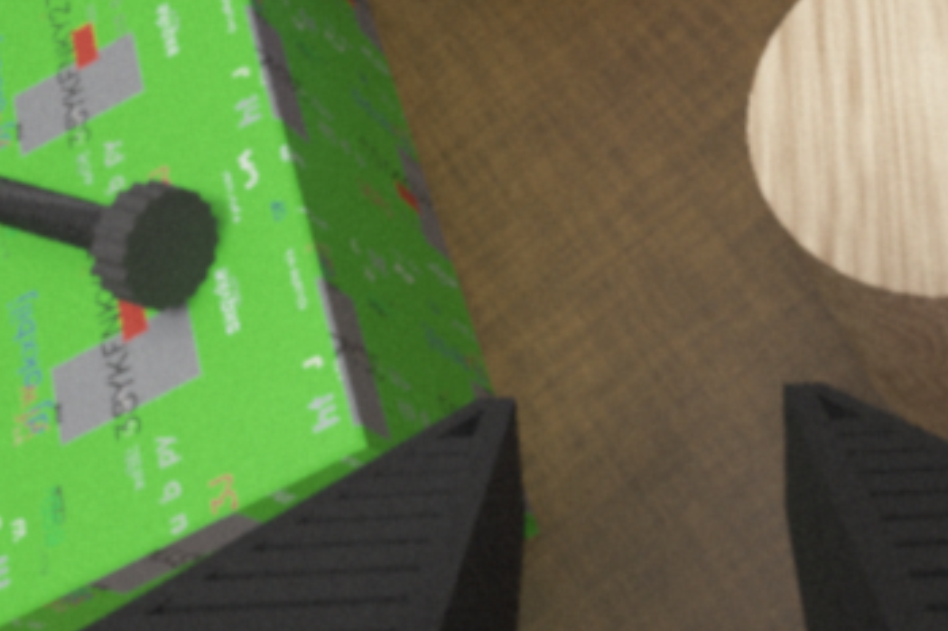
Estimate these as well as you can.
how far is the box at (93, 77) in front of gripper along the direction its pointing
Give it in m. Just the number.

0.109

how far is the bolt at (128, 242) in front of gripper along the direction its pointing
Give it in m. Just the number.

0.059

The box at (93, 77) on the left side of the tool?

Yes

Aligning with the bolt at (128, 242). Lateral correction? Vertical correction, in m?

left by 0.074; up by 0.003

